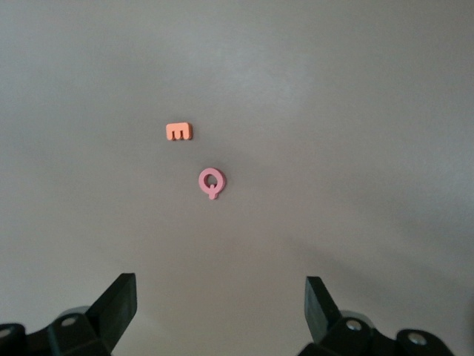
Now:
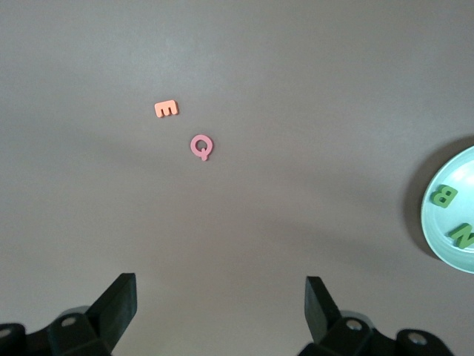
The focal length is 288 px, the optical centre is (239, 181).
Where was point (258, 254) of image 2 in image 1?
[259, 323]
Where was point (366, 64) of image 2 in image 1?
[447, 109]
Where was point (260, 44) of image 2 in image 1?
[300, 67]
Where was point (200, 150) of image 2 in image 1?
[209, 186]
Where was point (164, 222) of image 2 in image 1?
[160, 258]
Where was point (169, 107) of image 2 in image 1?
[181, 131]
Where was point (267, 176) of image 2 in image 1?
[285, 234]
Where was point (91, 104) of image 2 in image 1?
[104, 114]
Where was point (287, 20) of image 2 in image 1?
[341, 39]
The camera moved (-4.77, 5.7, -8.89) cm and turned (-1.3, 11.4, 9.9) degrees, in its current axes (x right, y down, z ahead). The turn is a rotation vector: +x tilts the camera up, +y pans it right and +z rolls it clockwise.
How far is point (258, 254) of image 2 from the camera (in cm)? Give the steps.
Match in image 1: (259, 323)
Lens distortion: small
Corrected for the turn = (259, 323) rotated by (1.3, -11.4, -9.9) degrees = (225, 314)
Disparity in y = 314 − 254 = 60 px
Pixels from centre = 314 − 181 = 133 px
Depth = (focal length × move down − pixels from centre × move ahead) / disparity = (288 × 5.7 − 133 × (-8.89)) / 60 = (1641.6 − (-1182.37)) / 60 = 2823.97 / 60 = 47.1 cm
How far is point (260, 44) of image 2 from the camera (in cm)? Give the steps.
Match in image 1: (300, 67)
Lens distortion: small
Corrected for the turn = (300, 67) rotated by (1.3, -11.4, -9.9) degrees = (222, 57)
Disparity in x = 222 − 260 = -38 px
Pixels from centre = 222 − 239 = -17 px
Depth = (focal length × move right − pixels from centre × move ahead) / disparity = (288 × (-4.77) − (-17) × (-8.89)) / (-38) = (-1373.76 − 151.13) / (-38) = -1524.89 / (-38) = 40.1 cm
